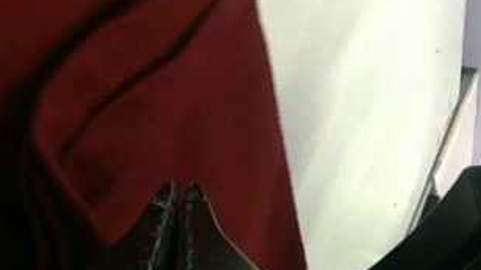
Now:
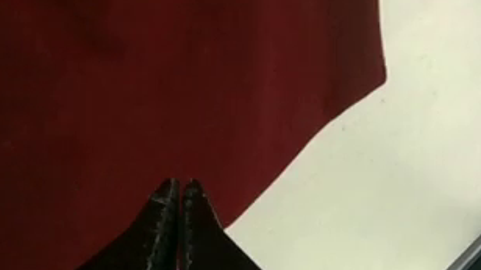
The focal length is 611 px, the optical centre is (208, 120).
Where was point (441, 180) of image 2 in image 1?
out of view
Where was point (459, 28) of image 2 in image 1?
[352, 153]
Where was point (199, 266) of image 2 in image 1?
on the gripper
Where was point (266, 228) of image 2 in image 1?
out of view
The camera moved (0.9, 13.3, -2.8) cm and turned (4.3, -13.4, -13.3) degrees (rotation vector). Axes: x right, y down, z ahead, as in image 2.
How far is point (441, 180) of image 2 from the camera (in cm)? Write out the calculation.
Match in image 1: out of view, so can't triangulate
Depth ≈ 42.2 cm
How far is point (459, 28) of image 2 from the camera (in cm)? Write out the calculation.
Match in image 1: (352, 153)
Lens distortion: small
Corrected for the turn = (352, 153) rotated by (-4.3, 13.4, 13.3) degrees = (497, 257)
Disparity in y = 257 - 28 = 229 px
Pixels from centre = 257 - 120 = 137 px
Depth = (focal length * move down - pixels from centre * move ahead) / disparity = (611 * 13.3 - 137 * (-2.8)) / 229 = (8126.3 - (-383.6)) / 229 = 8509.9 / 229 = 37.2 cm
